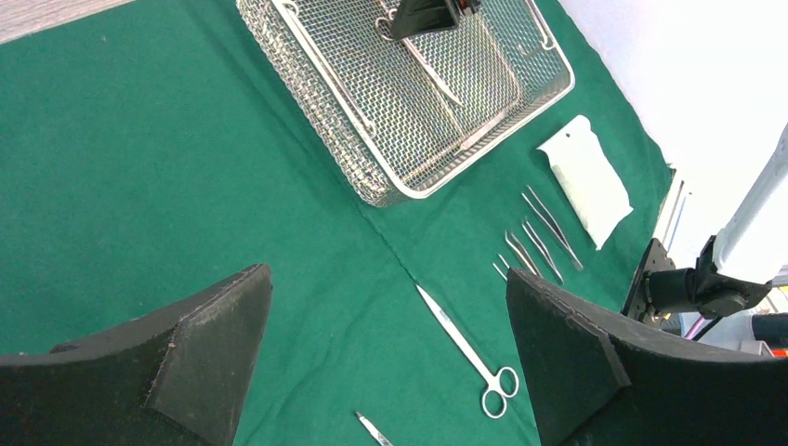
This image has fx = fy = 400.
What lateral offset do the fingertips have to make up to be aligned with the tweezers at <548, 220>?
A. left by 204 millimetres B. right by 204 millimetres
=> B
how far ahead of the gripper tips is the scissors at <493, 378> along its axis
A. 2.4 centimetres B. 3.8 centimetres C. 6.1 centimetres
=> C
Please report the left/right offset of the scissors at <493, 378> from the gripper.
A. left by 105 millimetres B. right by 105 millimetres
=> B
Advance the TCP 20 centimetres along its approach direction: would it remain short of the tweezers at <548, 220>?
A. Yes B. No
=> A
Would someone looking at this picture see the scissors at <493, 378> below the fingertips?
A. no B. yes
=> B
